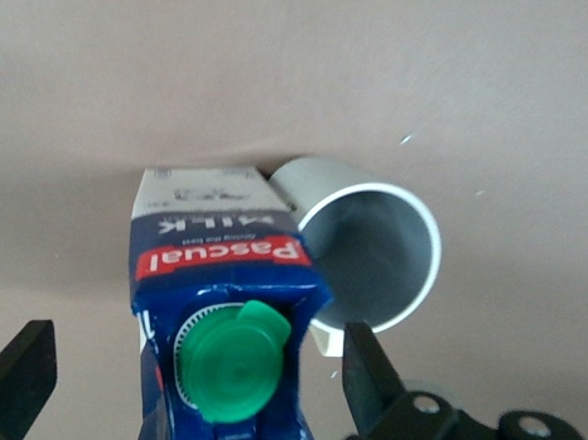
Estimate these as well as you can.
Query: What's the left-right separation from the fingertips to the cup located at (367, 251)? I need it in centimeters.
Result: 9.5 cm right
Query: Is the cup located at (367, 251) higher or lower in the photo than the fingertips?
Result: higher
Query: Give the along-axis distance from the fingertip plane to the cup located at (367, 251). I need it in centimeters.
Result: 13.8 cm
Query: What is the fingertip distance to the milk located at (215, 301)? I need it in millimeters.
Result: 19 mm
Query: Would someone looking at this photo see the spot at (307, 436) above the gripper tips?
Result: no
